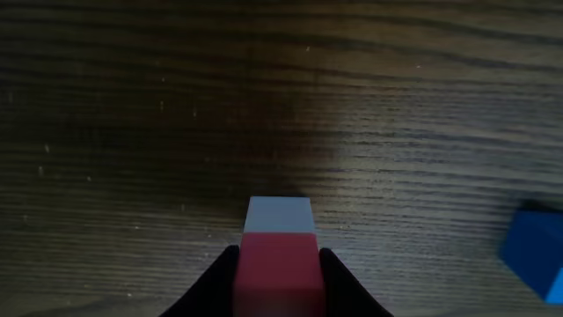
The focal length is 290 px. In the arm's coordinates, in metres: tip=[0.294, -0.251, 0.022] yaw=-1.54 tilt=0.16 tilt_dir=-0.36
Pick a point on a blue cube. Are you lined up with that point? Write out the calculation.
Blue cube: pixel (532, 247)
Where the gripper would land: (275, 264)
Error right in the image ≈ 0.105 m
Error up in the image ≈ -0.007 m, after correcting for the viewing angle (in raw pixels, the point is above the landing spot)
Image right, in the arm's axes = (cos(yaw), sin(yaw)) = (cos(-1.54), sin(-1.54)) = (0.031, -1.000)
Image up, in the arm's axes = (-sin(yaw), cos(yaw)) = (1.000, 0.031)
Move = error right × image right + error up × image up = 0.105 × (0.031, -1.000) + (-0.007) × (1.000, 0.031) = (-0.004, -0.105) m
Goal = tip + move = (0.294, -0.251) + (-0.004, -0.105) = (0.290, -0.356) m
Length of the move = √((-0.004)² + (-0.105)²) = 0.105 m
Lined up (within 0.02 m)? 0.105 ≥ 0.02, so no
